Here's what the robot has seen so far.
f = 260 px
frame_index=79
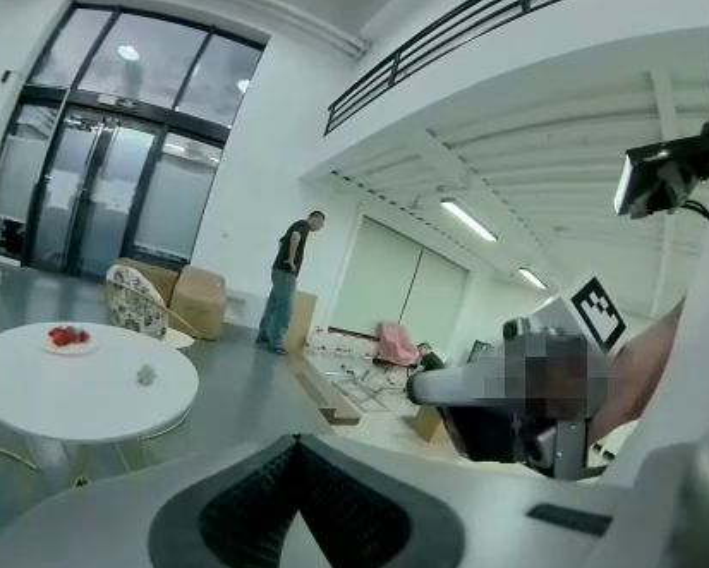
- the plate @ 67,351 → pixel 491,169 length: 11.2 ft.
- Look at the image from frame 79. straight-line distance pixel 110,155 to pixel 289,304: 11.1 ft.
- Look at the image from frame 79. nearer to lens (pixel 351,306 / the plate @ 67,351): The plate @ 67,351.
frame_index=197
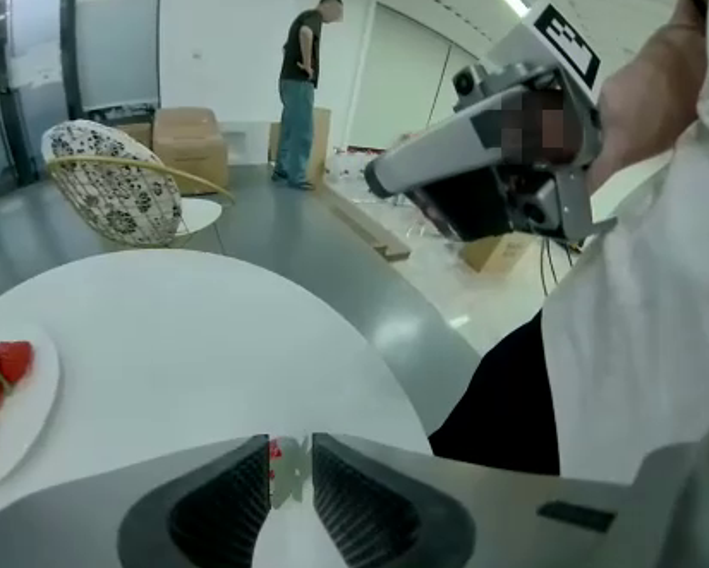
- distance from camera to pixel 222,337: 0.6 ft.
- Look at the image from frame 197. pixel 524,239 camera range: 9.1 ft.
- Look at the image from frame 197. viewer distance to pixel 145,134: 5.5 ft.
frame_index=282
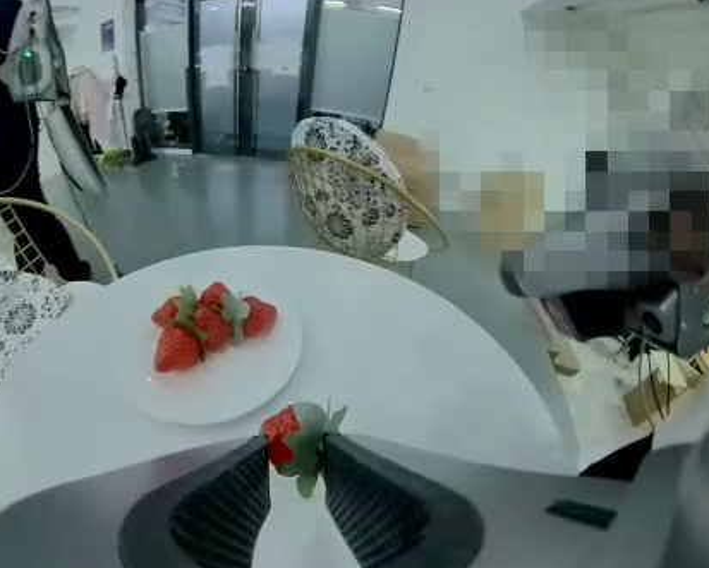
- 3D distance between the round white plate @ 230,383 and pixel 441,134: 10.7 ft.
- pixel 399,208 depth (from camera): 1.9 ft.
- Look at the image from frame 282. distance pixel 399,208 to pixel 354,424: 1.6 ft.
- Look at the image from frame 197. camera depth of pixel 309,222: 6.5 ft.
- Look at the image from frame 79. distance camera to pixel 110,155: 8.1 ft.
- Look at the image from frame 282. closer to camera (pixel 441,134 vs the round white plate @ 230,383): The round white plate @ 230,383.
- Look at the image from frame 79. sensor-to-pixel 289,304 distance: 9.8 ft.
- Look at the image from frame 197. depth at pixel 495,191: 0.6 ft.
